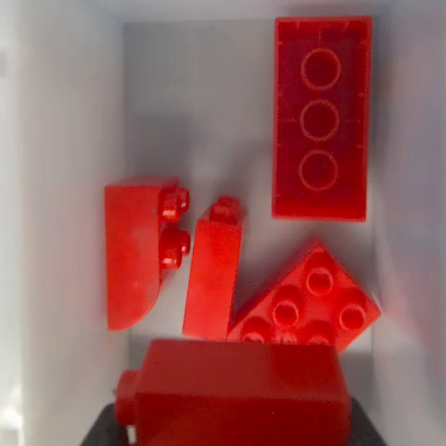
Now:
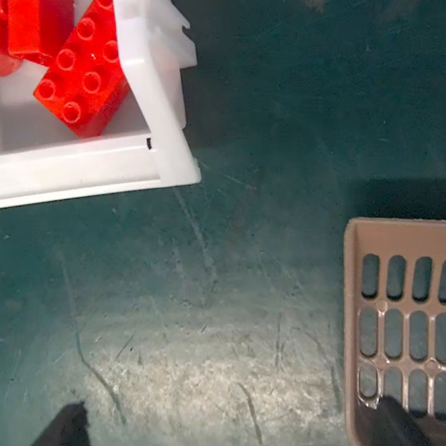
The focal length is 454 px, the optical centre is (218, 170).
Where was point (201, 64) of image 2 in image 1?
hidden
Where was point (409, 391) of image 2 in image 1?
out of view
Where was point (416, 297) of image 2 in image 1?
out of view
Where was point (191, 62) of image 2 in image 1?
hidden
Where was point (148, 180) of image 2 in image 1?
out of view
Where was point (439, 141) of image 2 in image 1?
out of view
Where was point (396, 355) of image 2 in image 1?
out of view
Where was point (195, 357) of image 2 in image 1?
out of view
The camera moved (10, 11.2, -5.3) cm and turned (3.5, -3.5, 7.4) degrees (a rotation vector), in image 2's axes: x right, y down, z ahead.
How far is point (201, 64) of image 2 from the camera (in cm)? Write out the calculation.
Match in image 1: hidden, so can't triangulate
Depth by eye ~ 22.3 cm
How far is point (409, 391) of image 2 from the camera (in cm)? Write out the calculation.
Match in image 1: out of view, so can't triangulate
Depth by eye ~ 20.4 cm
